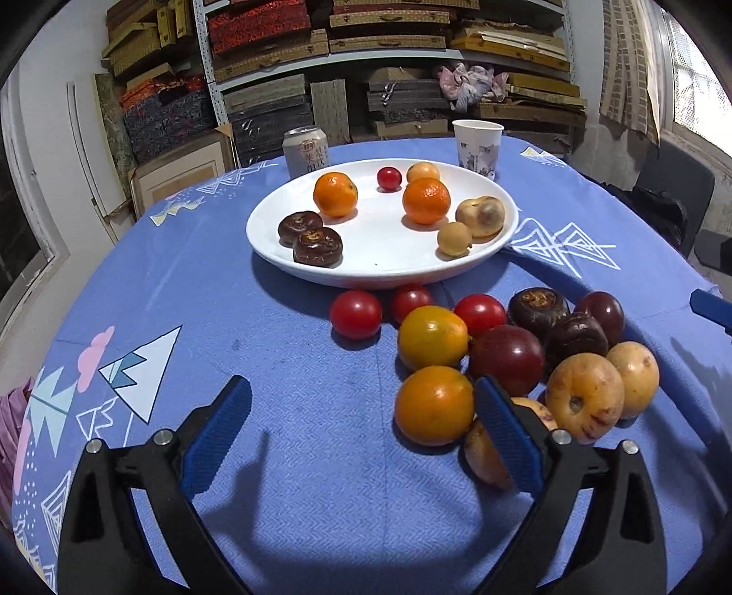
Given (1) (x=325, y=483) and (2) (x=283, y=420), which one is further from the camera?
(2) (x=283, y=420)

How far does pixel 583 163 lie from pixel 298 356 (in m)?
1.90

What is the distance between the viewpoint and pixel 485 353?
0.12 m

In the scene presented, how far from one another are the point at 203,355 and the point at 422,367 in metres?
0.15

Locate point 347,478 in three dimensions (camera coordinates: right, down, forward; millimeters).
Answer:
(-6, 85, 116)

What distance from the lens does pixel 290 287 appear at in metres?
0.22

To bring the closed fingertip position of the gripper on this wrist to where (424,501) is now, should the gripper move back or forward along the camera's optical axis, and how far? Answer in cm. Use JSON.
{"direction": "back", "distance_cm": 2.8}

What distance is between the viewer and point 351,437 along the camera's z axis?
0.13 metres

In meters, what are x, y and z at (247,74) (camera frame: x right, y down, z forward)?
(-0.513, -1.019, 0.879)

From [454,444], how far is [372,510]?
5.1 cm

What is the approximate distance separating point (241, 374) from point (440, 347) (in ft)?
0.41

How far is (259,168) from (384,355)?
0.47m

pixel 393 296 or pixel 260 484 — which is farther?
pixel 393 296

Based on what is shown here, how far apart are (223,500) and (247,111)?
4.685 feet

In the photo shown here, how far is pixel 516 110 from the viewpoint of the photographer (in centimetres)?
95.9

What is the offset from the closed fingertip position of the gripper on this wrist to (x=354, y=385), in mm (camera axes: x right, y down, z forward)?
(-4, 12, 23)

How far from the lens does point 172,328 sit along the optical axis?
20.6 cm

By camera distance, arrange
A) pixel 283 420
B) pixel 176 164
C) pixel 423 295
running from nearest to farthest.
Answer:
pixel 283 420
pixel 423 295
pixel 176 164

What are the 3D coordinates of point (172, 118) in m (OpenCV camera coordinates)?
(-0.977, -0.944, 0.973)

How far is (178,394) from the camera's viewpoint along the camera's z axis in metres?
0.16

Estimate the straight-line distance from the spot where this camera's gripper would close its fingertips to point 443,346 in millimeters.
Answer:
42

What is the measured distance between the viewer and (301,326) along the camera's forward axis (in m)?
0.19

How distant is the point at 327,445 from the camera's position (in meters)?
0.13

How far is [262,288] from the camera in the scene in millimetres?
227

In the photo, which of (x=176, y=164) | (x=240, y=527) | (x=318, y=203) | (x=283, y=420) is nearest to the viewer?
(x=240, y=527)

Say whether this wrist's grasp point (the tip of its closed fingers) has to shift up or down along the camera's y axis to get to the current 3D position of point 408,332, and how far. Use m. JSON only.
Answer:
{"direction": "up", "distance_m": 0.019}
